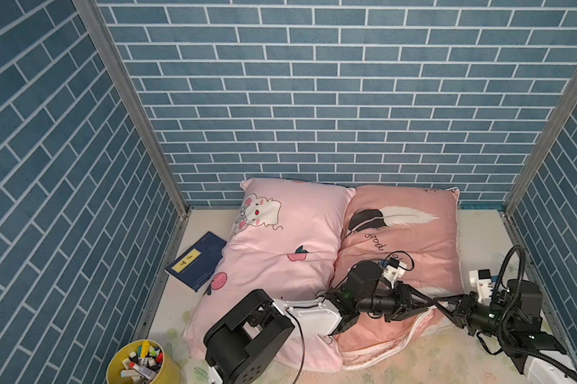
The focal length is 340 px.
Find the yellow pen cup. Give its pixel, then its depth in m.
(139, 373), 0.738 m
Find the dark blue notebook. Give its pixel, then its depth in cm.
(197, 263), 107.5 cm
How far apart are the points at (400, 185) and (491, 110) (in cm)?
35.9
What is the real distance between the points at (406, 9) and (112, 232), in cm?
90.1
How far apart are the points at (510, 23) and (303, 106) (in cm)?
54.9
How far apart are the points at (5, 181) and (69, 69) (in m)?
0.314
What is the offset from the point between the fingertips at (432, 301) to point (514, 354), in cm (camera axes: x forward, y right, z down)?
-20.1, 9.0, 5.9
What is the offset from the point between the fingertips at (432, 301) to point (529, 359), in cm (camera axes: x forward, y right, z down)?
-23.1, 9.8, 5.7
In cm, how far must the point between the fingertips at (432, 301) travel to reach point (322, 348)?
28.6
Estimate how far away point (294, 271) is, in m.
0.923
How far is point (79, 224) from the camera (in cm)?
75.5
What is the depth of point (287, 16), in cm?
79.7
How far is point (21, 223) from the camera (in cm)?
62.3
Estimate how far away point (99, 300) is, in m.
0.826
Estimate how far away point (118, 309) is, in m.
0.899
